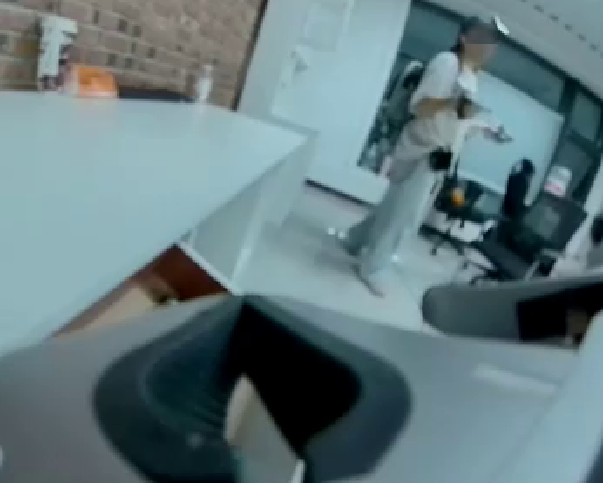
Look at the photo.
Query: How far away does the surface at x=323, y=178 sit from the point where this was shot?
Result: 293 centimeters
Query: Tell me how far into the scene the surface at x=297, y=227 sits, measured from the camera.
Result: 197 centimeters
Query: what depth is the surface at x=129, y=114 at
Result: 47 centimeters
Query: What's the z-distance of the surface at x=112, y=95 from the camera?
Result: 52 centimeters
Query: Is the surface at x=276, y=114 nearer than 80 centimeters to the camera or not?
Result: Nope
